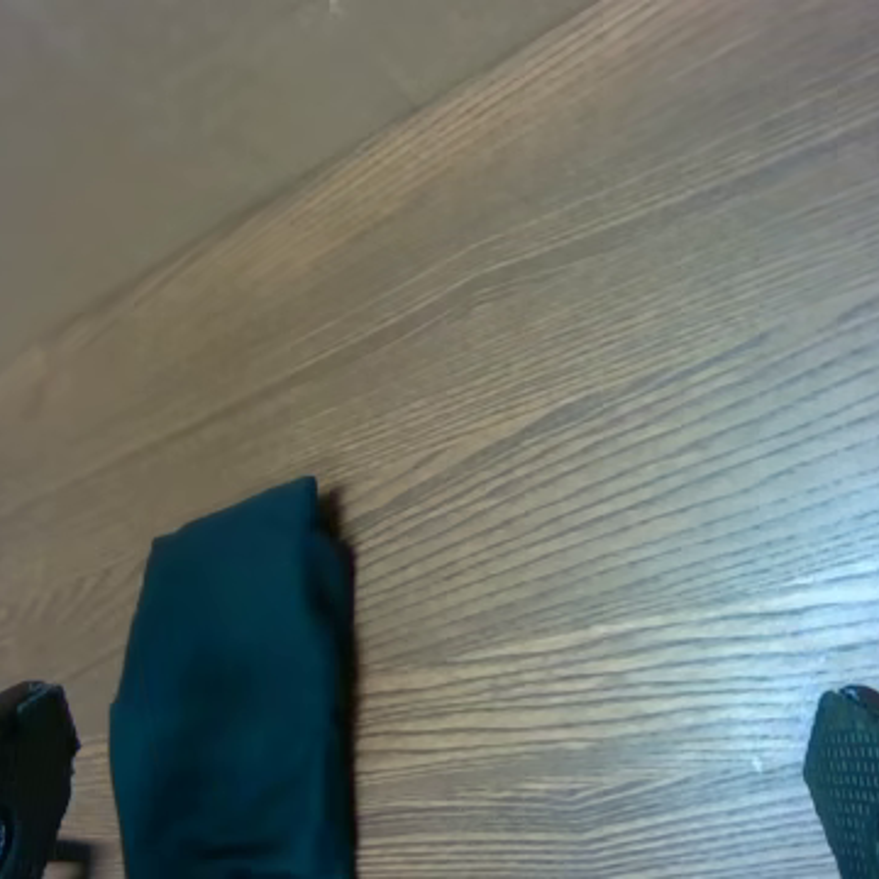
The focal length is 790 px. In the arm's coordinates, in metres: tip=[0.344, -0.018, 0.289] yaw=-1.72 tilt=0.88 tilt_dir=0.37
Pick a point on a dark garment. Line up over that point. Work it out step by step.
Dark garment: at (233, 780)
Spot straight below the gripper: (796, 697)
Gap right in the image: about -0.300 m
Gap up in the image: about -0.049 m
Image right, in the arm's axes = (cos(yaw), sin(yaw)) = (cos(-1.72), sin(-1.72)) = (-0.149, -0.989)
Image up, in the arm's axes = (-sin(yaw), cos(yaw)) = (0.989, -0.149)
Move = gap right * image right + gap up * image up = -0.300 * (-0.149, -0.989) + (-0.049) * (0.989, -0.149) = (-0.004, 0.304) m
Target = tip + move = (0.344, -0.018) + (-0.004, 0.304) = (0.340, 0.286) m
Length of the move = sqrt((-0.004)^2 + 0.304^2) = 0.304 m
Lined up to begin with (within 0.02 m)? 0.304 >= 0.02, so no
